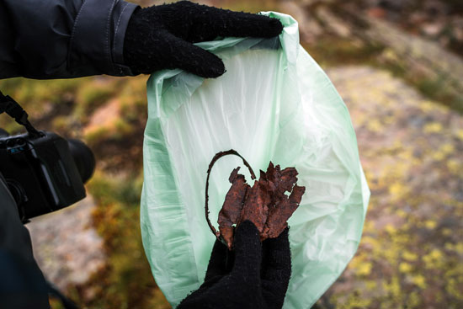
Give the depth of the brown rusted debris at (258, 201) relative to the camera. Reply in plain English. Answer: From the lens, the brown rusted debris at (258, 201) is about 40 centimetres away.
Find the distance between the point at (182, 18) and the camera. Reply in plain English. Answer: The camera is separated from the point at (182, 18) by 44 centimetres.
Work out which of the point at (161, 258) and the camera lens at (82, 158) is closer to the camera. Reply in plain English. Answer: Out of the point at (161, 258) and the camera lens at (82, 158), closest to the camera is the point at (161, 258).
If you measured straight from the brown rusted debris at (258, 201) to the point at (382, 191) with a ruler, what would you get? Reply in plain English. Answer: The brown rusted debris at (258, 201) and the point at (382, 191) are 42 centimetres apart.
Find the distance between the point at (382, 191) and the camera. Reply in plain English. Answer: The point at (382, 191) is at a depth of 74 centimetres.
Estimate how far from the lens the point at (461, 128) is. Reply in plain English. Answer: Measured from the camera, the point at (461, 128) is 81 centimetres away.
